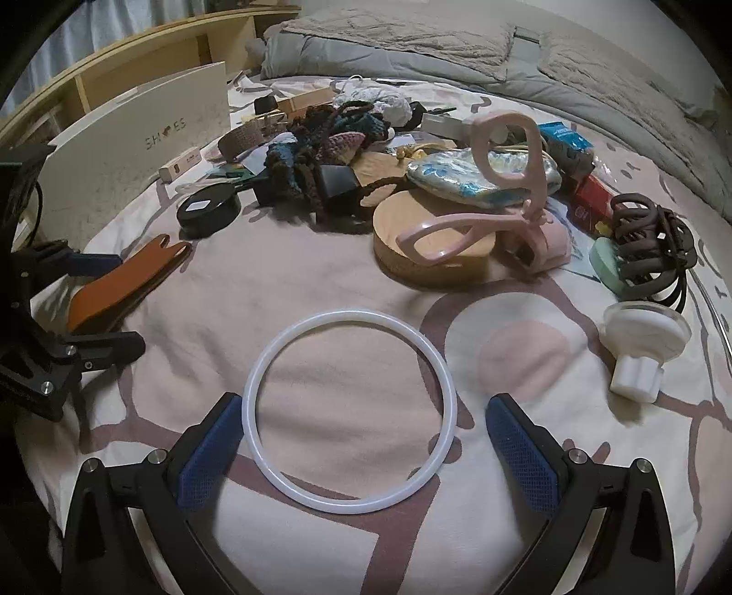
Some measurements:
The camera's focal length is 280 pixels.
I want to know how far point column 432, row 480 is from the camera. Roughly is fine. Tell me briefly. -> The estimated depth of point column 432, row 480 from the camera is 8 centimeters.
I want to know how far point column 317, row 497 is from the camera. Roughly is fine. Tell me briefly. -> The estimated depth of point column 317, row 497 from the camera is 8 centimeters.
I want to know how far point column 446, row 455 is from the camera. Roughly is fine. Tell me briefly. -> The estimated depth of point column 446, row 455 from the camera is 9 centimeters.
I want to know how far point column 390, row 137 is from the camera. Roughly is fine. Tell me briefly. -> The estimated depth of point column 390, row 137 from the camera is 19 centimeters.
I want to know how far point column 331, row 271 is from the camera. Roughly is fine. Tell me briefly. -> The estimated depth of point column 331, row 271 from the camera is 13 centimeters.
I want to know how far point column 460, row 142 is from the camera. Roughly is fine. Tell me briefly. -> The estimated depth of point column 460, row 142 from the camera is 21 centimeters.
